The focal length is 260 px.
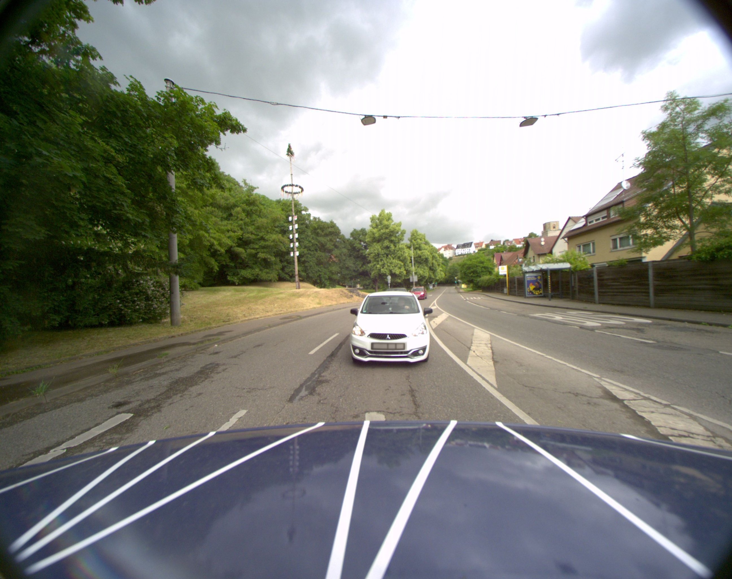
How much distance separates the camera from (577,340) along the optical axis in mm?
7551

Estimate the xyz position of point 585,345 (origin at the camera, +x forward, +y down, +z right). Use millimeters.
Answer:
(6987, 1435, 5934)

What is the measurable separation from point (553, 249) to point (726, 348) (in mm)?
44553

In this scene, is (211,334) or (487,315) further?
(487,315)

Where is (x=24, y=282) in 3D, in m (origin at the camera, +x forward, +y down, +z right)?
(5.86, -0.23, -7.82)

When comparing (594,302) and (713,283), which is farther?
(594,302)

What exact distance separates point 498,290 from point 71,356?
4053 centimetres

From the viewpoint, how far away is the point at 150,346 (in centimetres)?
790

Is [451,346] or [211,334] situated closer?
[451,346]

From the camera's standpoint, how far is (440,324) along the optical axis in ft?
36.8

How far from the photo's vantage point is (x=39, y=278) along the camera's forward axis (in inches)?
227

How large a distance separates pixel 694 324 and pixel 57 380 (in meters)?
16.8

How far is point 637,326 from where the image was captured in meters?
8.96

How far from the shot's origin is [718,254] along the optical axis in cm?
900

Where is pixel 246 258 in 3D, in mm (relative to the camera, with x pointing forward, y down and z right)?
(36763, -4838, -17285)

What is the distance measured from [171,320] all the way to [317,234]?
5061 centimetres

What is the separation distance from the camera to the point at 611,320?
10.3 metres

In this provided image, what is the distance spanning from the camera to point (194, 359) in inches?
263

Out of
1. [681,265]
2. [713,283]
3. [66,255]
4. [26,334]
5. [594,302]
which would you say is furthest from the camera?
[594,302]

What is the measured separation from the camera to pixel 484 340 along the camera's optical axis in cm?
780

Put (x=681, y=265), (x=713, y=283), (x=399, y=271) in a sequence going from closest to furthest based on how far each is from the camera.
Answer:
(x=713, y=283) < (x=681, y=265) < (x=399, y=271)

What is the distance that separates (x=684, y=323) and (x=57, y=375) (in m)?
17.2

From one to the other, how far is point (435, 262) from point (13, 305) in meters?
68.4
